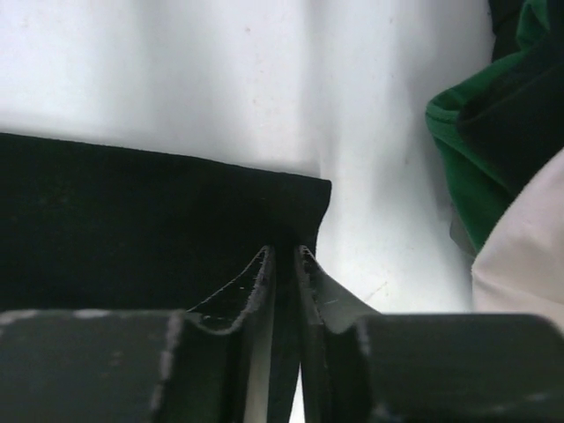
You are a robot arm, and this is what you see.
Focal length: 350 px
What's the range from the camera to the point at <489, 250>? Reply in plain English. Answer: Relative to the camera, the point at <489, 250> sits at a depth of 0.100 m.
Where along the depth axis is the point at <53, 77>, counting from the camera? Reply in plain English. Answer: Measured from the camera, the point at <53, 77> is 0.112 m away.
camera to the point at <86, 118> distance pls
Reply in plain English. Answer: The point at <86, 118> appears at a camera distance of 0.119 m.
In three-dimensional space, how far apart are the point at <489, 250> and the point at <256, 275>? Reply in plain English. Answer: The point at <256, 275> lies at a distance from the point at <489, 250> of about 0.070 m.
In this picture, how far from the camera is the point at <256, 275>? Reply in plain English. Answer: From the look of it, the point at <256, 275> is 0.107 m from the camera.
